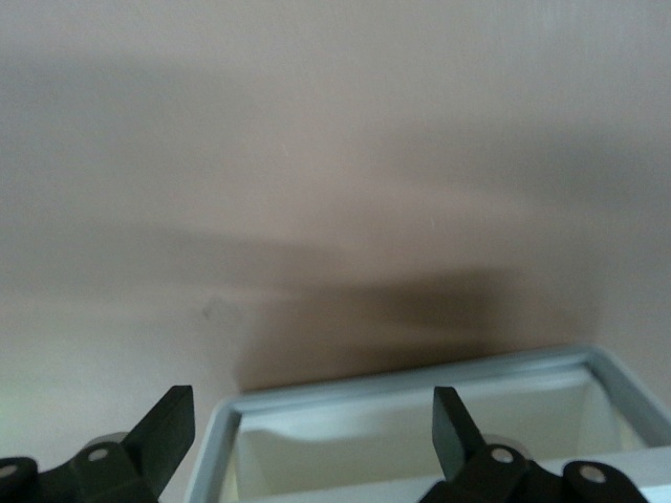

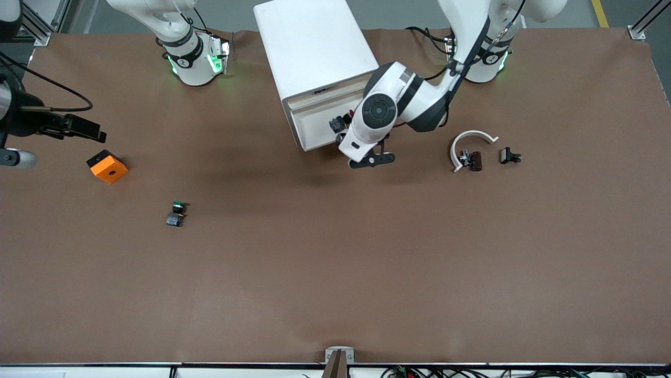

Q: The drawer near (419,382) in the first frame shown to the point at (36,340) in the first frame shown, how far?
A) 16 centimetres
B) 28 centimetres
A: B
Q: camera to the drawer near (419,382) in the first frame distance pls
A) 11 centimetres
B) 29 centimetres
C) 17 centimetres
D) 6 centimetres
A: B
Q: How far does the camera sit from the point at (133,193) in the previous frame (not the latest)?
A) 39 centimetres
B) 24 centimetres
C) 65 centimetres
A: B
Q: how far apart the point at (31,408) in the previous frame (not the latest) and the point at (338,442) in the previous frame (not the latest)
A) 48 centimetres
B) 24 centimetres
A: B
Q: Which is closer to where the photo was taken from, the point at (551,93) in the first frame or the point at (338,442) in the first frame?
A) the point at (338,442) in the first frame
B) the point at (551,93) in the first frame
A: B
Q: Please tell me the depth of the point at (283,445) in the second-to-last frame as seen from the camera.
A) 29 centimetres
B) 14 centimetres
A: A
